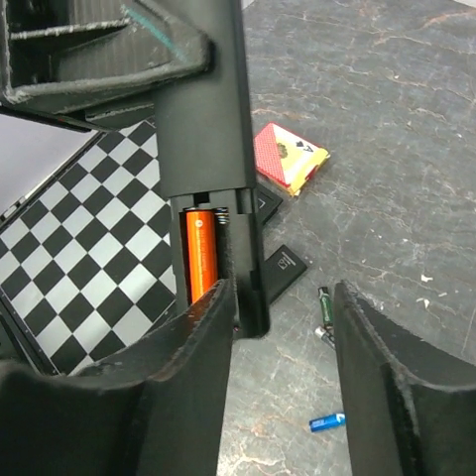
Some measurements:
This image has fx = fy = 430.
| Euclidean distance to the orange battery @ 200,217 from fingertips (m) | 0.041 |
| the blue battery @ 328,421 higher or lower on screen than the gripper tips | lower |
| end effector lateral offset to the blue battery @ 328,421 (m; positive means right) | 0.038 |
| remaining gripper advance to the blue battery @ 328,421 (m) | 0.031 |
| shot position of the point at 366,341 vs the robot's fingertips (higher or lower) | lower |
